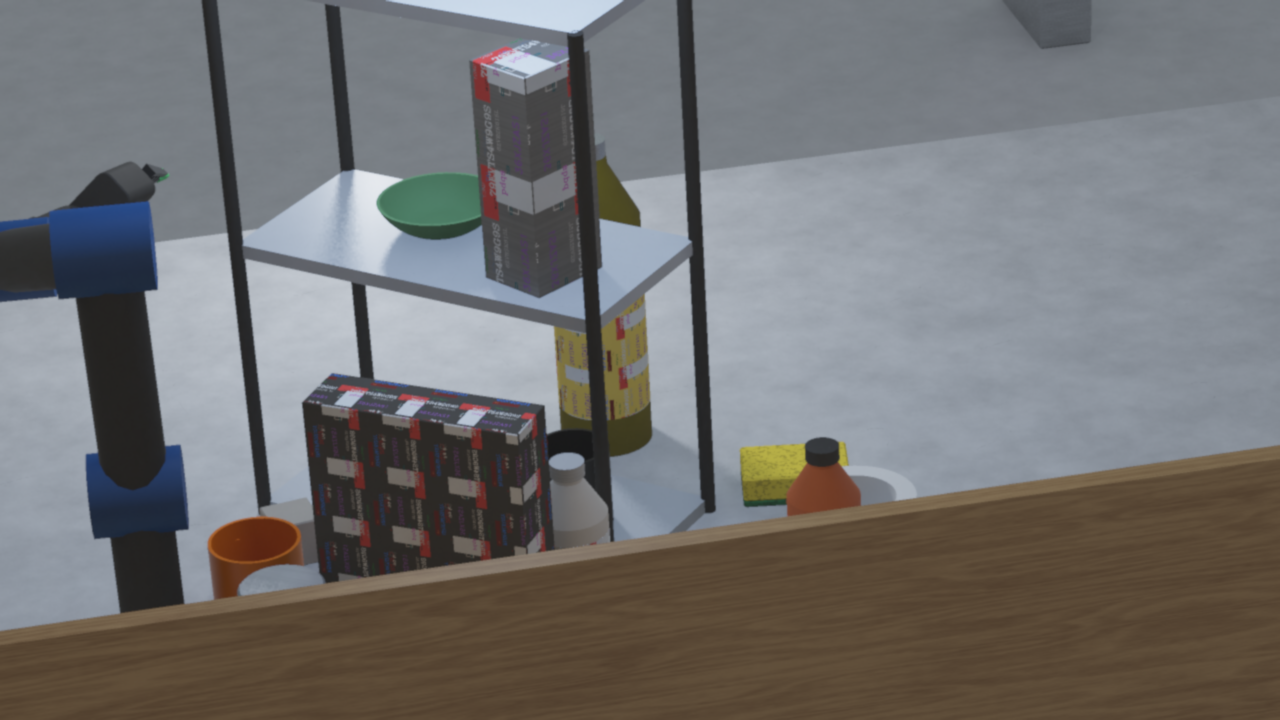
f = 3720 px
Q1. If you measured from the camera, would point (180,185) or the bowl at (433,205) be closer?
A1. Of point (180,185) and the bowl at (433,205), the one in front from the camera's view is the bowl at (433,205).

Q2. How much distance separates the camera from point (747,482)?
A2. From where the picture was taken, point (747,482) is about 3.42 meters away.

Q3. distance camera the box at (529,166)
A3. From where the picture was taken, the box at (529,166) is about 3.16 meters away.

